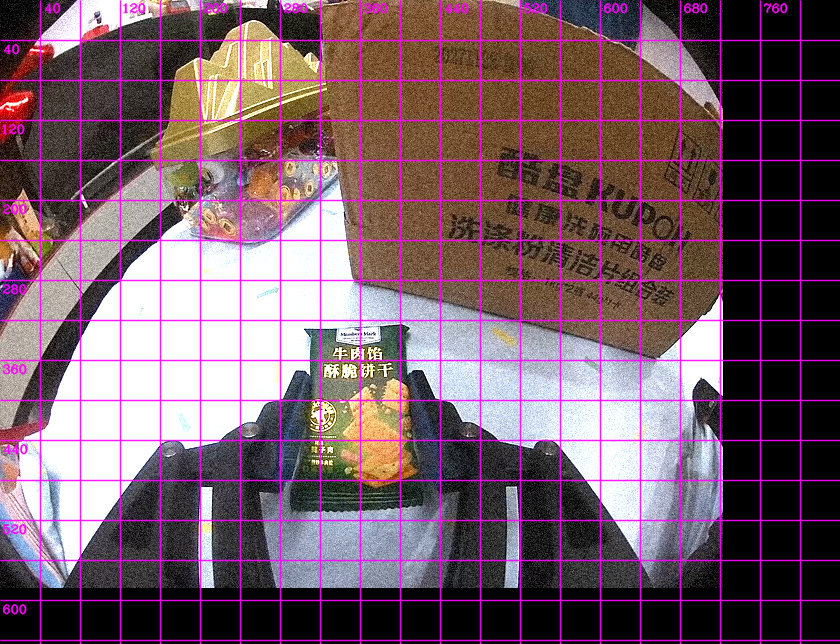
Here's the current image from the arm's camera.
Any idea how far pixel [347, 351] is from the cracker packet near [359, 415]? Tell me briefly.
30 mm or so.
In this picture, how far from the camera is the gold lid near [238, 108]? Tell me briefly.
Approximately 138 mm.
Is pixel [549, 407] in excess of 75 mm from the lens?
yes
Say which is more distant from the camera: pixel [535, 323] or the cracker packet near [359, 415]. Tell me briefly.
pixel [535, 323]
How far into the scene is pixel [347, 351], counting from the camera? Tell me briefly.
121 mm, roughly.
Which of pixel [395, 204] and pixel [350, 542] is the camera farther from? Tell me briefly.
Looks like pixel [395, 204].
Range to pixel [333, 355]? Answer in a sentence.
It's about 120 mm away.
